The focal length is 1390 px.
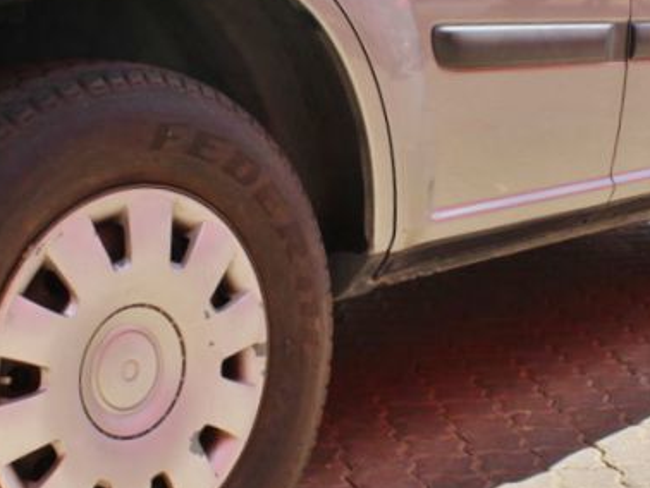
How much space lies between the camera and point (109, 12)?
2.28 metres

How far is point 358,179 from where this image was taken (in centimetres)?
244

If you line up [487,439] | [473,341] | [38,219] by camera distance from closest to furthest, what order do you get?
[38,219], [487,439], [473,341]

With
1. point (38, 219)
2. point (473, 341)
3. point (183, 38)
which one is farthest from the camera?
point (473, 341)

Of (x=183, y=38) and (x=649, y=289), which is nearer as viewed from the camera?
(x=183, y=38)

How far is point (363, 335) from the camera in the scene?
12.8 feet

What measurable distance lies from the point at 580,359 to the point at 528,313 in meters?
0.47

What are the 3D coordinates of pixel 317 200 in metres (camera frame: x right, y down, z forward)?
(-0.01, -0.08, 2.57)

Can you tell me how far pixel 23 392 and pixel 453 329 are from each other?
2150 mm

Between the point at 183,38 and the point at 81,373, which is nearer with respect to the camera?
the point at 81,373

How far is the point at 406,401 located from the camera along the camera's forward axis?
11.0 feet

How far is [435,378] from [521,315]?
633 mm

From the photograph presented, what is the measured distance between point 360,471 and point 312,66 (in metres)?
0.95

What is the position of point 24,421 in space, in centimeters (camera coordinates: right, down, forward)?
(-40, 24, 190)

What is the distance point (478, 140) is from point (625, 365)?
1228 millimetres

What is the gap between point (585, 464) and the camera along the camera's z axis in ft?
9.55

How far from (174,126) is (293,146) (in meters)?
0.54

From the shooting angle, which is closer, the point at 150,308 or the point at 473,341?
the point at 150,308

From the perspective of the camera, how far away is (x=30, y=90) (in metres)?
1.90

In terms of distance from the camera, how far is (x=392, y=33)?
232 cm

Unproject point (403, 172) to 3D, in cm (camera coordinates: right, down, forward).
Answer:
(14, -13, 242)

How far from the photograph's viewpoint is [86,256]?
6.35 feet

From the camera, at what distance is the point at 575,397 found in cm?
333
